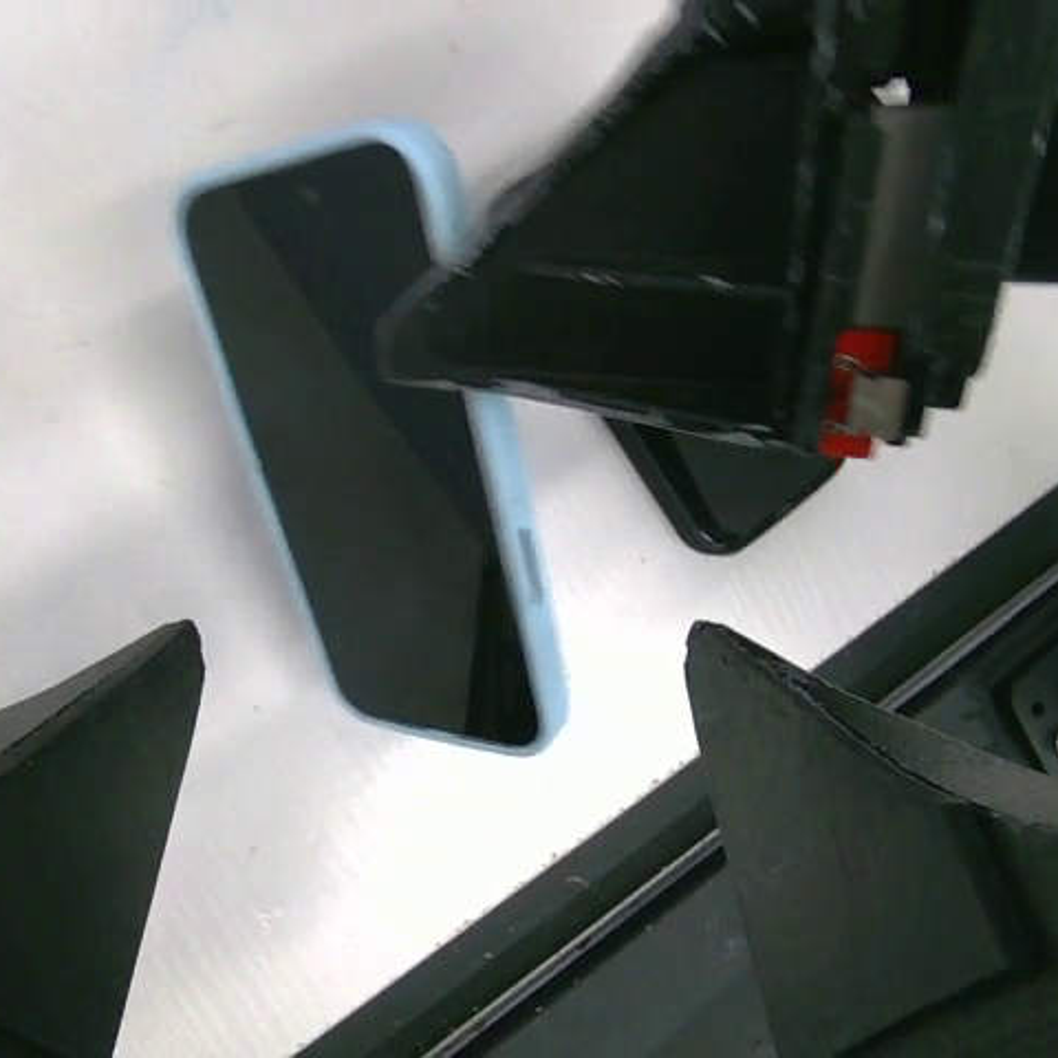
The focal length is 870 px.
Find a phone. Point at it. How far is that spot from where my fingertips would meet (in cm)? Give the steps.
Where the fingertips would meet: pixel (443, 642), depth ≈ 14.9 cm
Phone: pixel (395, 490), depth ≈ 21.0 cm
Forward = object depth - fingertip depth = 21.0 - 14.9 = 6.1 cm
Right of the fingertips ≈ -1.2 cm
Down from the fingertips ≈ -3.0 cm
Distance = √(forward² + right² + down²) = √(6.1² + (-1.2)² + (-3.0)²) = 6.9 cm
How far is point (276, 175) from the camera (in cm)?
19.0
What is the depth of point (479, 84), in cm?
30.1
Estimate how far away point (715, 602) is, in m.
0.315
